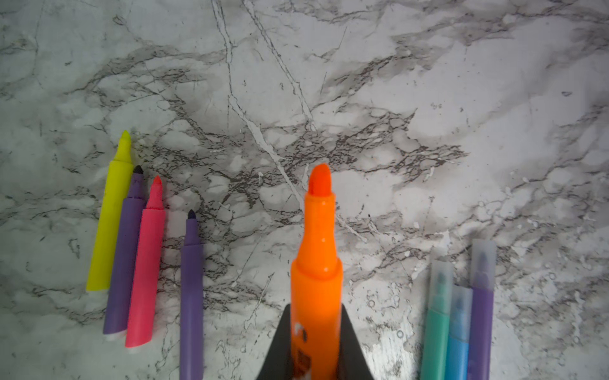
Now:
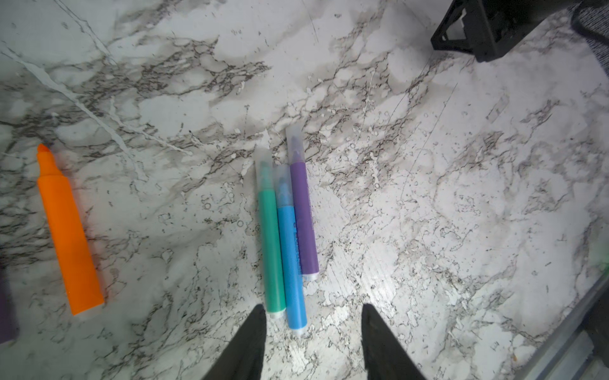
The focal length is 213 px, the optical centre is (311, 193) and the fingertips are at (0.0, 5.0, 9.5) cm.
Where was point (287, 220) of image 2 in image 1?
[460, 361]
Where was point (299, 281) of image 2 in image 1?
out of view
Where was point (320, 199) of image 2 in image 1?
[496, 335]
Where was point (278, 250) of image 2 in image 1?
out of view
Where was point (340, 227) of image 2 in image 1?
[514, 378]
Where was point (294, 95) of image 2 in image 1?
[488, 193]
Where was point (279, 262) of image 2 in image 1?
out of view
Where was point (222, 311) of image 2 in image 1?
out of view
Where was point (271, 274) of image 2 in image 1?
out of view
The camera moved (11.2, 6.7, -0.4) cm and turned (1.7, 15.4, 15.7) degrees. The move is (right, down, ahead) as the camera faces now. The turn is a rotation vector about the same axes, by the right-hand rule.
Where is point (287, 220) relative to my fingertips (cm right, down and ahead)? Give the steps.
In image 1: (460, 361)
Lens distortion: small
With the camera's turn undone = (460, 361) rotated by (-1.7, -15.4, -15.7) degrees = (422, 311)
Shift in x = 422 − 287 = 135 px
Pixels from centre = 422 − 311 = 111 px
Depth = (focal length × move right − pixels from centre × move ahead) ÷ shift = (213 × 11.2 − 111 × (-0.4)) ÷ 135 = (2385.6 − (-44.4)) ÷ 135 = 2430 ÷ 135 = 18.0 cm
Right of the camera ≈ -2.0 cm
Down from the camera ≈ 2.1 cm
From the fingertips = (right, down, depth) − fingertips = (-2.0, 2.1, 18.0) − (0.0, 5.0, 9.5) = (-2.0, -2.9, 8.5) cm
Is that point where the fingertips would close? no
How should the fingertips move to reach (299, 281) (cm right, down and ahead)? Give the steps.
In image 1: out of view, so can't triangulate
Estimated depth ≈ 17.6 cm
Right of the camera ≈ -1.0 cm
Down from the camera ≈ 6.8 cm
From the fingertips = (right, down, depth) − fingertips = (-1.0, 6.8, 17.6) − (0.0, 5.0, 9.5) = (-1.0, 1.8, 8.1) cm
Is that point where the fingertips would close? no
